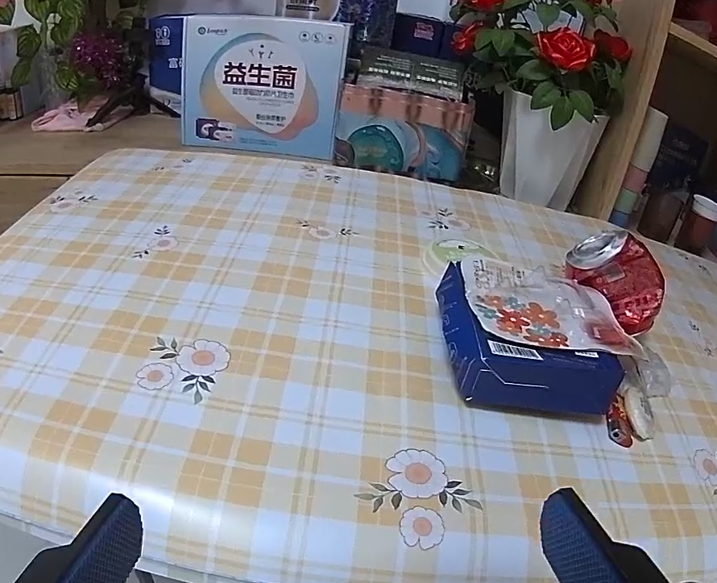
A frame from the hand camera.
> Pixel (55,250) is how far from the camera? Answer in inches. Leave out the unit.
17
> What's the distance to pixel (611,445) from the camera position? Answer in inches. Leave out the unit.
13
> Roughly how far is pixel (393,64) from pixel (611,445) in the actual scene? Answer in inches. Leave out the unit.
28
> Depth difference? pixel (11,206) vs. pixel (118,195). Answer in inches. Leave out the unit.
8
